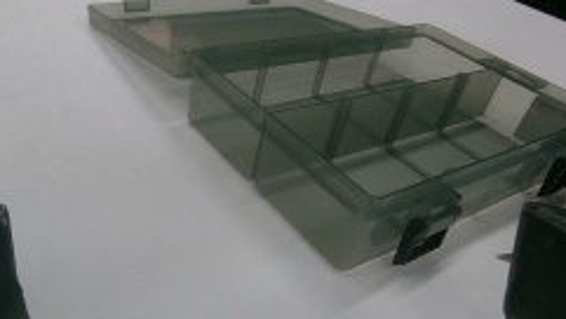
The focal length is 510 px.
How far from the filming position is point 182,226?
0.697 ft

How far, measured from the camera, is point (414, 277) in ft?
0.726

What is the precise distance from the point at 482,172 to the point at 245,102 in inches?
4.21

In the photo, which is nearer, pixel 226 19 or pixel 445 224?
pixel 445 224

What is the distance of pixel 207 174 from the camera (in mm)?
246

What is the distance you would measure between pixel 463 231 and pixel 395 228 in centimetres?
6.4

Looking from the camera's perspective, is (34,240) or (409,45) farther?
(409,45)

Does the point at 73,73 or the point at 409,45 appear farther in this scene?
the point at 409,45

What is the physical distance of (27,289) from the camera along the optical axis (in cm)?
16.7

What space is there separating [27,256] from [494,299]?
18.9 centimetres

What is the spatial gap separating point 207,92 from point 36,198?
0.319 ft

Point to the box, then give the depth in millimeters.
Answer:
[398, 130], 300 millimeters

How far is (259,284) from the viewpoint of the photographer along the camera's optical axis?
0.644 feet

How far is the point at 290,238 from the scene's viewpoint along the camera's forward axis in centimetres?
22.3

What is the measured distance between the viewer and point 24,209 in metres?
0.198

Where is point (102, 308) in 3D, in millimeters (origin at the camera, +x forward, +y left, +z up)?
(169, 63, -52)

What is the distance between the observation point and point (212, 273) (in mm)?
196

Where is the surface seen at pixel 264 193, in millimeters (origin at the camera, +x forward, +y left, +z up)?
(239, 10, -16)
